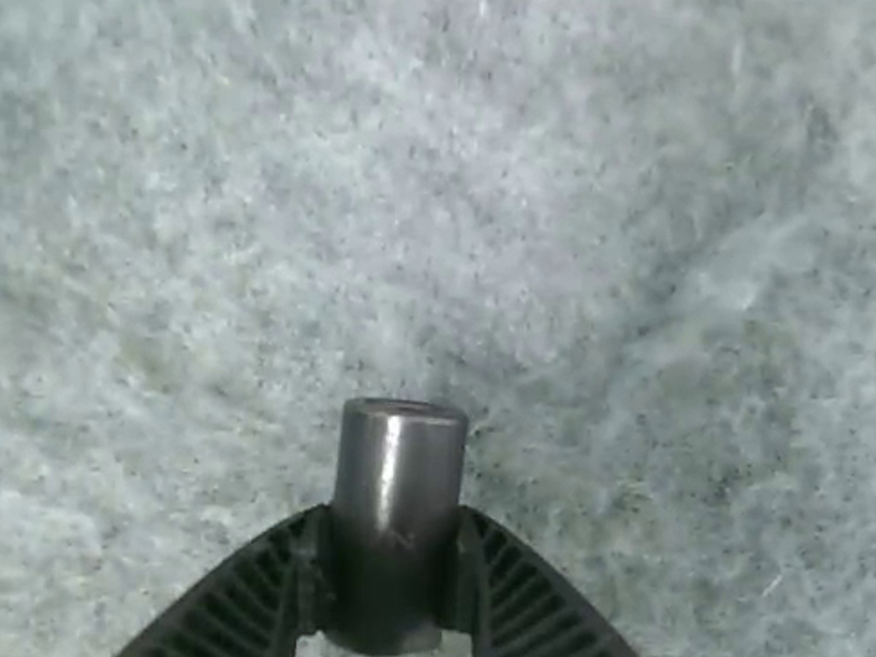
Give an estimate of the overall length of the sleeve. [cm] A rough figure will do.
4 centimetres.

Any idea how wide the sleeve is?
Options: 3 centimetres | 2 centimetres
2 centimetres

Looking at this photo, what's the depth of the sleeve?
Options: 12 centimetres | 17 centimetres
12 centimetres

